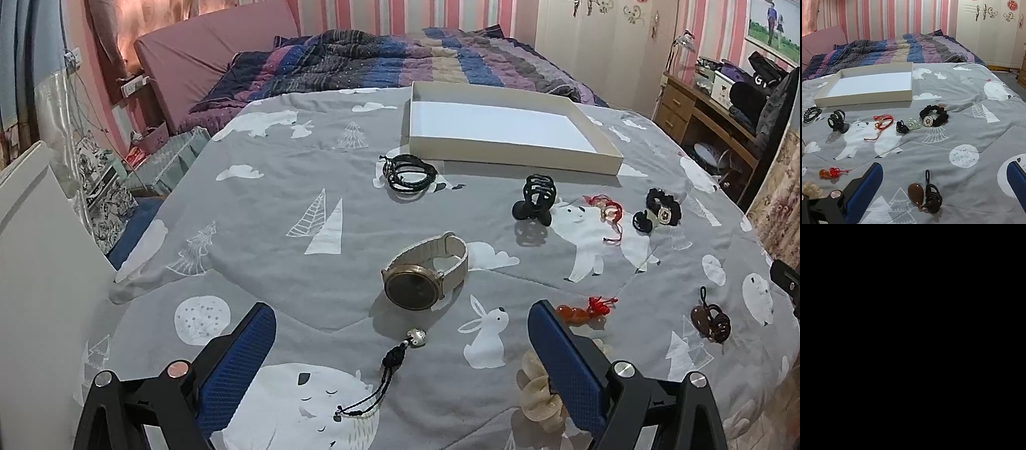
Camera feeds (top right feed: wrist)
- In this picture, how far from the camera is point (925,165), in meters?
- roughly 0.255 meters
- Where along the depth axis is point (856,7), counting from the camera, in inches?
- roughly 94.4 inches
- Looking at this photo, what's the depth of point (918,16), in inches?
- roughly 101.9 inches
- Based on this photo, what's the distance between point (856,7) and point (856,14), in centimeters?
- roughly 15.5 centimeters
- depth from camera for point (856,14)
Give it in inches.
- roughly 98.0 inches
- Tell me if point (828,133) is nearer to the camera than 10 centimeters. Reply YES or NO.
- NO
